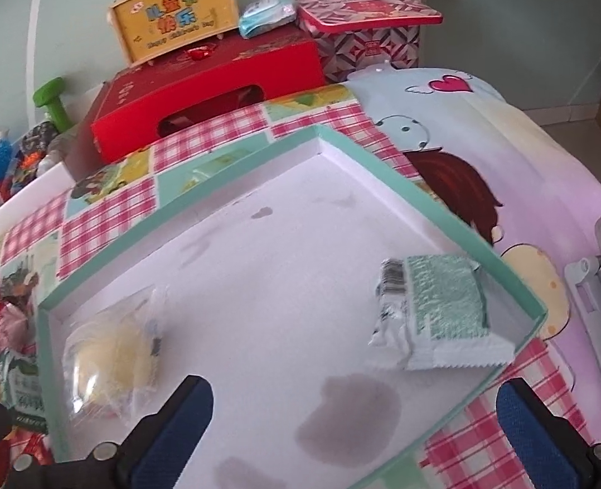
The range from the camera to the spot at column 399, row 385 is 167 mm.
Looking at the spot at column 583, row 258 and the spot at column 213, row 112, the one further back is the spot at column 213, row 112.
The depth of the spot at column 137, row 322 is 193 mm.
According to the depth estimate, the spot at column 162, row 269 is 258 mm from the camera.
